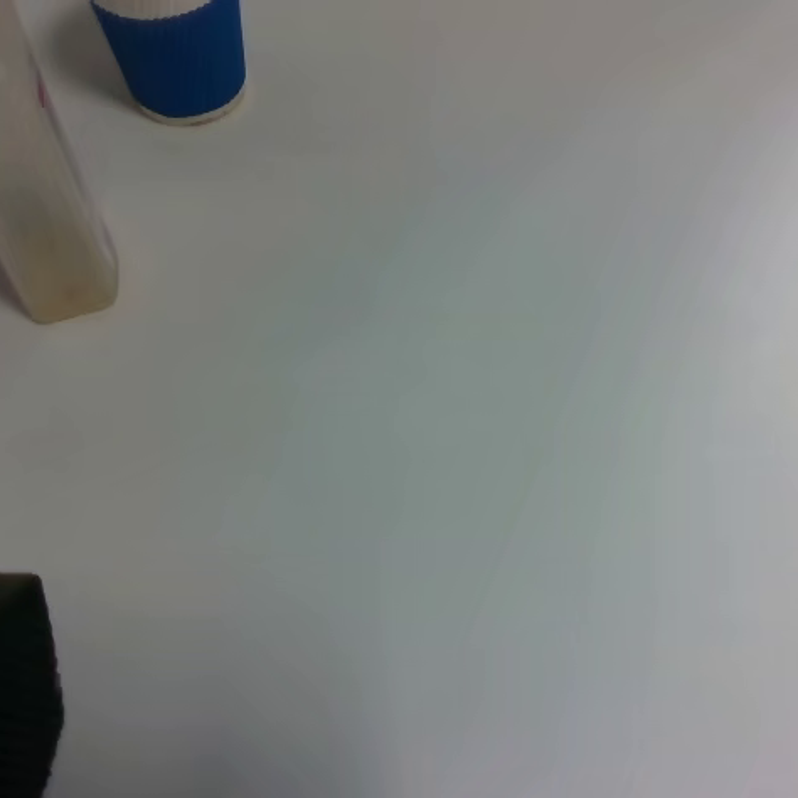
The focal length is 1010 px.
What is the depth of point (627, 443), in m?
0.396
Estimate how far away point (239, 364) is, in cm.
41.9
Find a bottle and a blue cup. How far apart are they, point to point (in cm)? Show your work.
Bottle: pixel (24, 169), depth ≈ 35.6 cm
Blue cup: pixel (172, 54), depth ≈ 45.9 cm
Gap across the image ≈ 8.0 cm
Depth gap = 45.9 - 35.6 = 10.3 cm
Distance = √(gap across the image² + depth gap²) = √(8.0² + 10.3²) = 13.0 cm
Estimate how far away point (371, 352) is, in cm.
42.3
